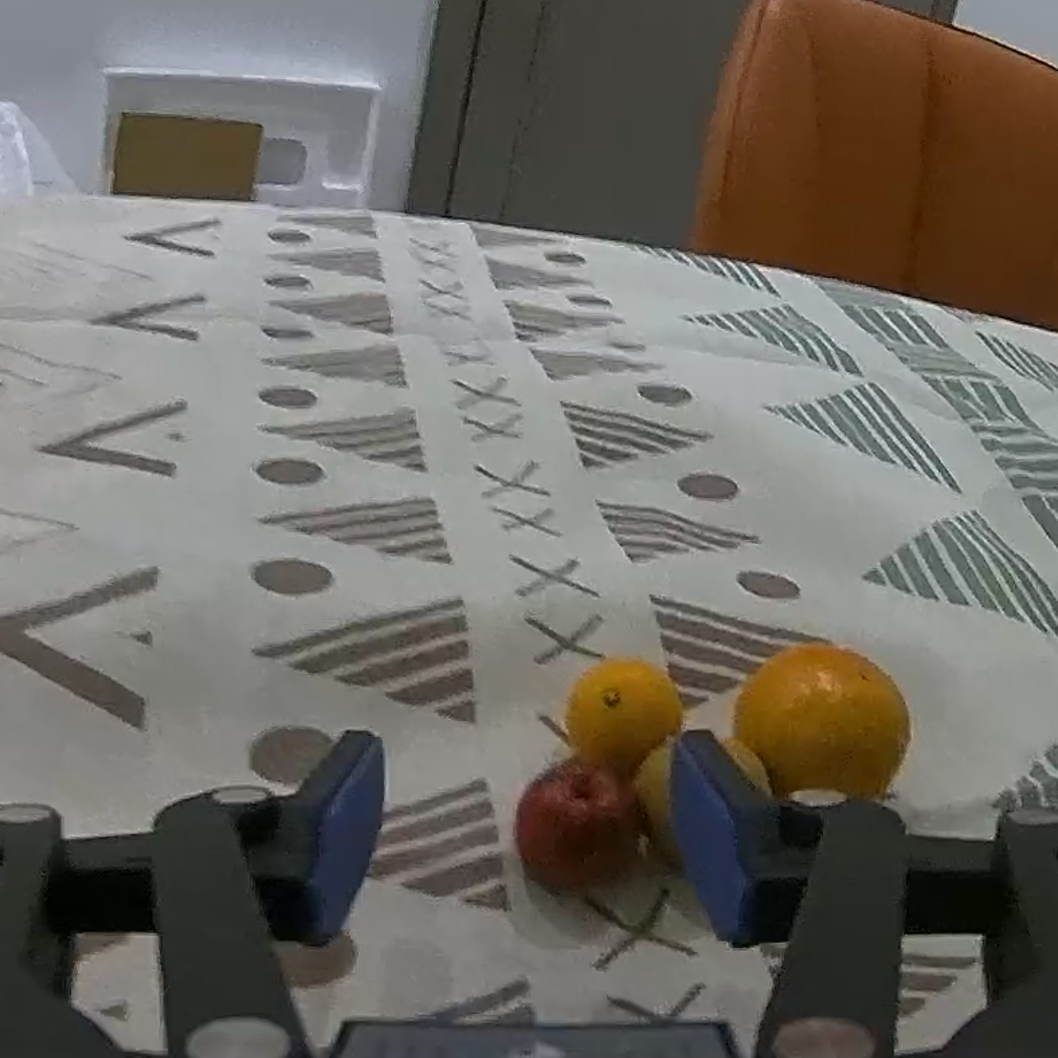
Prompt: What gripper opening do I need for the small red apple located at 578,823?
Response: 2cm

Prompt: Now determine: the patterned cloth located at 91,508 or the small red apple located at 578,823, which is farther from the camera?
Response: the patterned cloth

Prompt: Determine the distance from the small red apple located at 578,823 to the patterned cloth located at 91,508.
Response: 15cm

